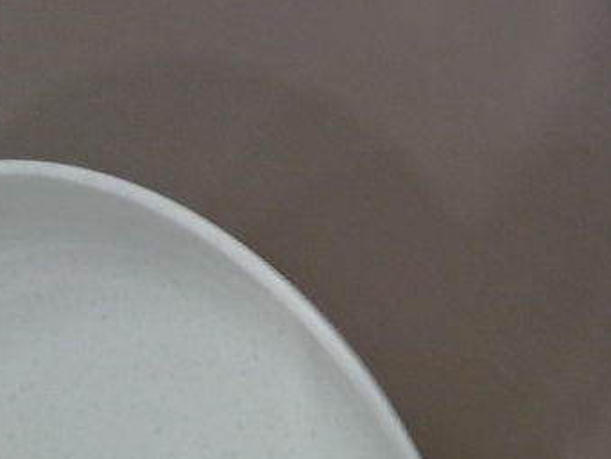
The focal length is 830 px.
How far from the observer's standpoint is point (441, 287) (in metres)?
0.195

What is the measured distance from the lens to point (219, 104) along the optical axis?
21.8 centimetres

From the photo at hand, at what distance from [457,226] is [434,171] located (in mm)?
14

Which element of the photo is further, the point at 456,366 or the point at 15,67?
the point at 15,67

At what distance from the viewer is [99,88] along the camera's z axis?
0.769 ft

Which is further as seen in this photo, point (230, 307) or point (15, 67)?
point (15, 67)

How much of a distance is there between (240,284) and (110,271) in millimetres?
32

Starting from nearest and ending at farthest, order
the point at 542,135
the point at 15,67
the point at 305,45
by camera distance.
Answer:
the point at 542,135 → the point at 305,45 → the point at 15,67

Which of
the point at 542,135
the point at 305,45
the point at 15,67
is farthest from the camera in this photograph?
the point at 15,67

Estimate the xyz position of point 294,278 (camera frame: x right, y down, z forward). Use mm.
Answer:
(-3, 13, 212)

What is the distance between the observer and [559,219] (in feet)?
0.592

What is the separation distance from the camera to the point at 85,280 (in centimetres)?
19.8

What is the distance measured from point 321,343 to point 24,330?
75 mm

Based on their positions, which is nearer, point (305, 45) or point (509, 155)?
point (509, 155)

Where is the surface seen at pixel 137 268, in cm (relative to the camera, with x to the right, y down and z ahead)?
(-3.8, 0.9, 19.2)

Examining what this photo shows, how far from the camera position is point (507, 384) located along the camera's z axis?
0.620 feet

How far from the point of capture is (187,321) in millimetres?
190

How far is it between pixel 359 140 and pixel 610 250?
0.212ft

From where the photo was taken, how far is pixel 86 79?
9.30 inches

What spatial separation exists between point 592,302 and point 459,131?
0.049 m

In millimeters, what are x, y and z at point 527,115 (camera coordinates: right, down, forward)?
(50, -26, 182)

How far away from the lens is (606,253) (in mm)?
176

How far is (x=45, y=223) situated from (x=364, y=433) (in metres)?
0.086
